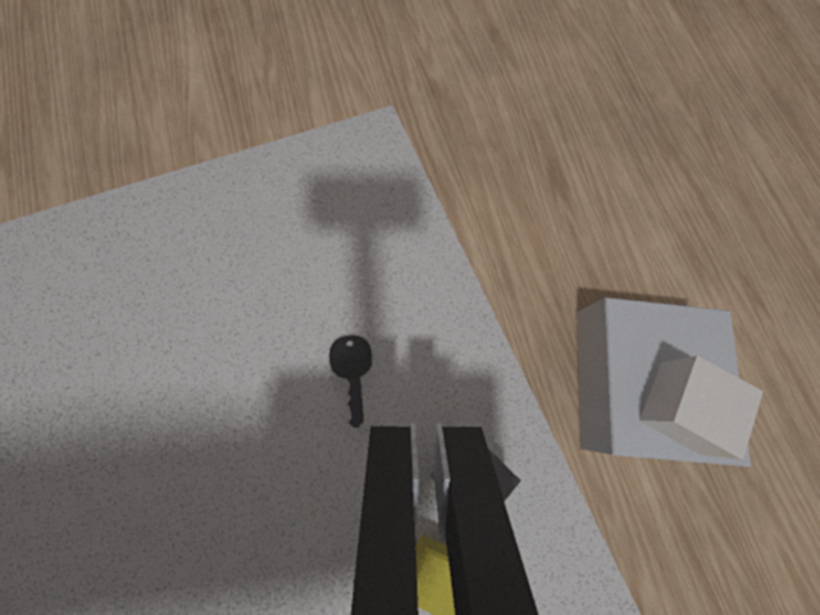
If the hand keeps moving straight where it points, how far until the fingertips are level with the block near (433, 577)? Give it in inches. 0.8 in ahead.
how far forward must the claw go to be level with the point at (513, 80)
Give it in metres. Around 0.221 m to go.
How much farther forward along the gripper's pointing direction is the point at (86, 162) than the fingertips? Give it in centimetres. Around 16.4 cm forward.
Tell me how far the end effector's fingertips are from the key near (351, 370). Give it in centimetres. The key near (351, 370) is 9.9 cm away.
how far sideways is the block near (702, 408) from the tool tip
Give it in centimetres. 12.5 cm to the right, approximately.
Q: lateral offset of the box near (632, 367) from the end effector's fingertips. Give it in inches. 4.4 in to the right, roughly.
